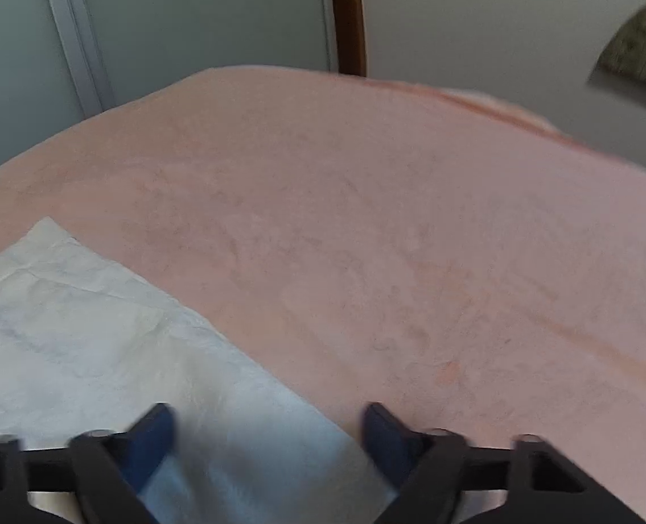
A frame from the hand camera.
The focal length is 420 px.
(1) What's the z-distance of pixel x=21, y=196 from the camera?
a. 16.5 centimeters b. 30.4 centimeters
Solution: b
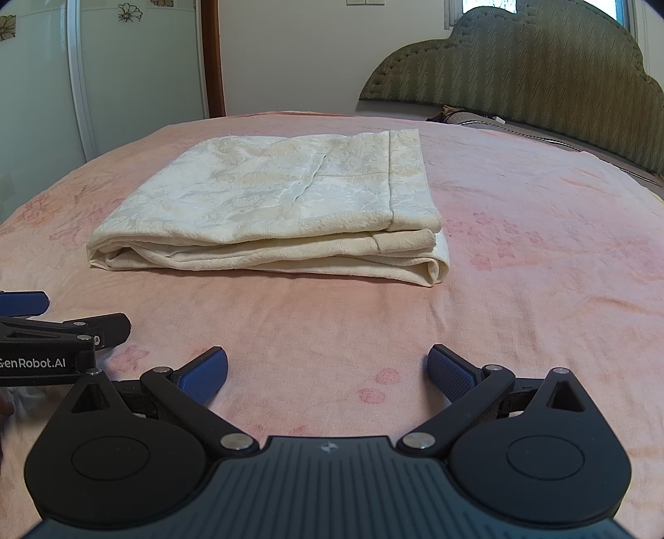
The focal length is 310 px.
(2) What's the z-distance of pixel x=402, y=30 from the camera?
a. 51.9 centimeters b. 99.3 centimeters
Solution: b
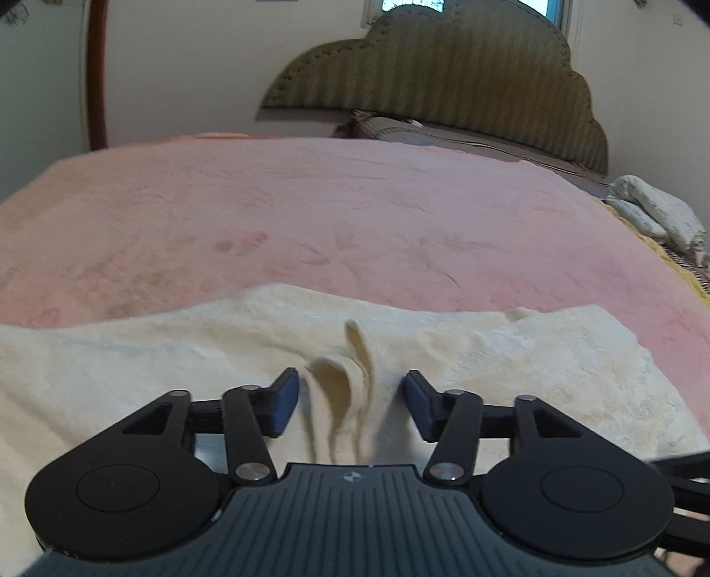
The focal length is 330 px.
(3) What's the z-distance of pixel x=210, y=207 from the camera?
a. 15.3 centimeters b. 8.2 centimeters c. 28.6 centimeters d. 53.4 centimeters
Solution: c
